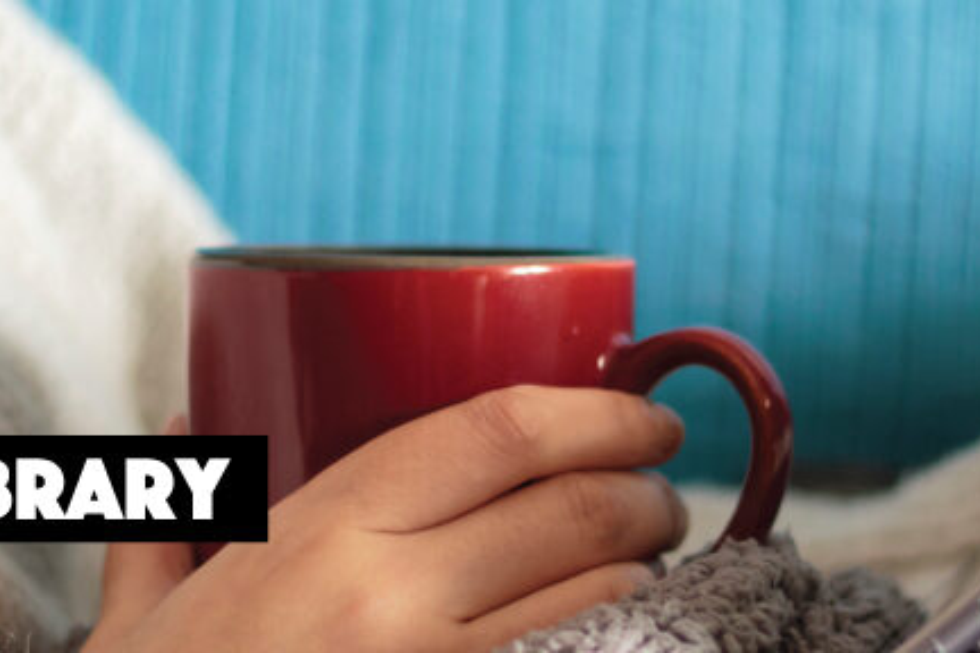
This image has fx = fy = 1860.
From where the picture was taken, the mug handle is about 37 centimeters away.
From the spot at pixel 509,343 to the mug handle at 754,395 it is 5 centimeters.
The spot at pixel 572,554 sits 38 centimeters from the camera.
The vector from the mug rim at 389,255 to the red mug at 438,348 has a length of 3 centimeters.
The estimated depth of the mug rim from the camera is 39 centimeters.
